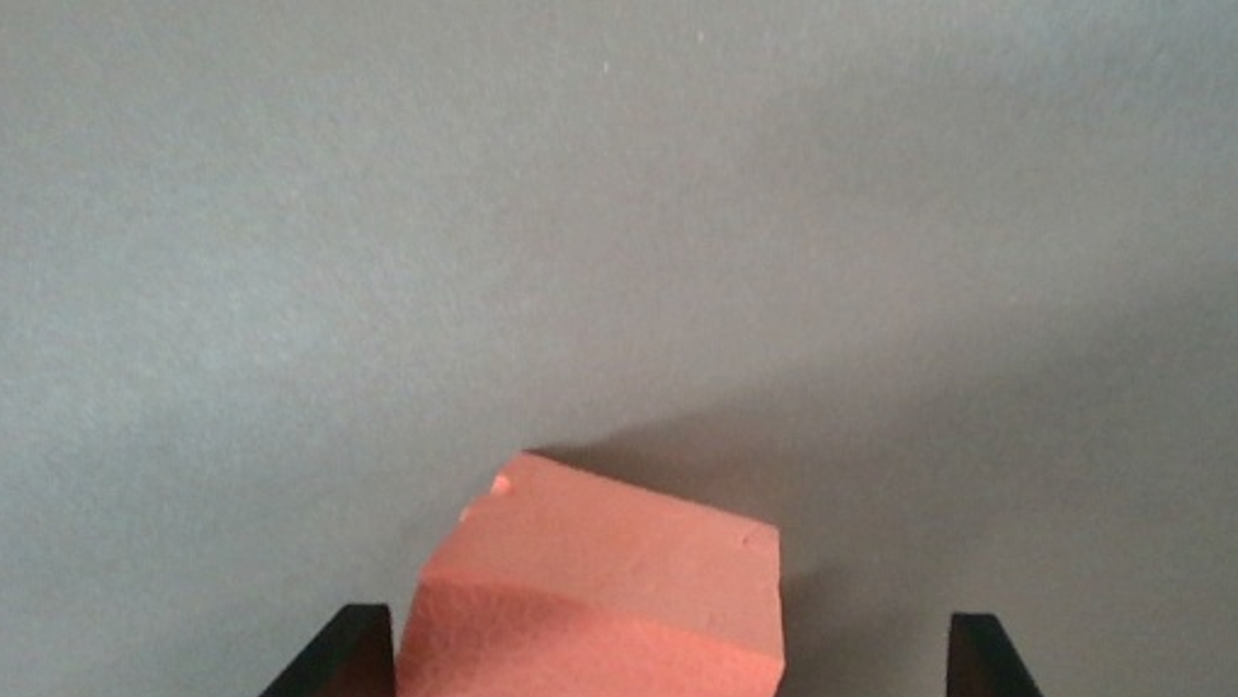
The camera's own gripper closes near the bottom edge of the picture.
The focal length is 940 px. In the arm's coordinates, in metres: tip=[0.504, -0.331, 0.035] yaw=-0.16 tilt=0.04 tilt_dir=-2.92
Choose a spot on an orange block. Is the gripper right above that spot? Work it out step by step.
Orange block: at (591, 693)
Where the gripper would land: (672, 667)
Offset right in the picture ~ -0.012 m
Offset up in the picture ~ 0.003 m
Picture right, in the arm's axes = (cos(yaw), sin(yaw)) = (cos(-0.16), sin(-0.16)) = (0.987, -0.159)
Picture up, in the arm's axes = (-sin(yaw), cos(yaw)) = (0.159, 0.987)
Move = offset right * picture right + offset up * picture up = -0.012 * (0.987, -0.159) + 0.003 * (0.159, 0.987) = (-0.011, 0.005) m
Goal = tip + move = (0.504, -0.331) + (-0.011, 0.005) = (0.493, -0.326) m
Length of the move = sqrt((-0.011)**2 + 0.005**2) = 0.012 m
Lined up (within 0.02 m)? 0.012 < 0.02, so yes
